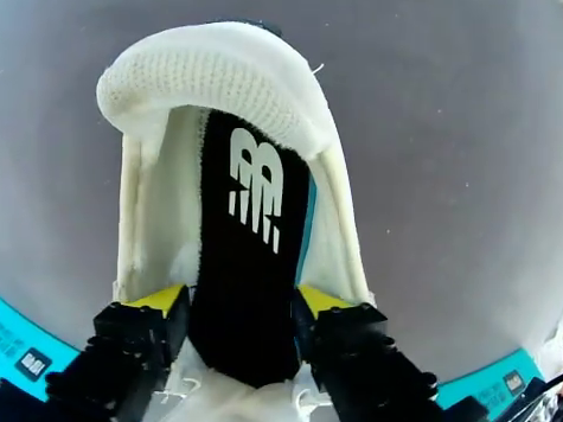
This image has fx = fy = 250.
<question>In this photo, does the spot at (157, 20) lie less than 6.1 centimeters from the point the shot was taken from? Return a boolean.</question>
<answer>false</answer>
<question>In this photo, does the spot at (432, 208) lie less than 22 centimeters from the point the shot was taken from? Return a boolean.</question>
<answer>true</answer>
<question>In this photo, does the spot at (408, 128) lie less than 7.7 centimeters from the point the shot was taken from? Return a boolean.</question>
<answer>false</answer>
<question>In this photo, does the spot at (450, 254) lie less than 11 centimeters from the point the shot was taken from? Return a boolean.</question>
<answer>false</answer>
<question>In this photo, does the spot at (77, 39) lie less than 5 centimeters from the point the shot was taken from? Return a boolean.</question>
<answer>false</answer>
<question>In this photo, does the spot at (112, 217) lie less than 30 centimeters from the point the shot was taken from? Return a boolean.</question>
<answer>true</answer>
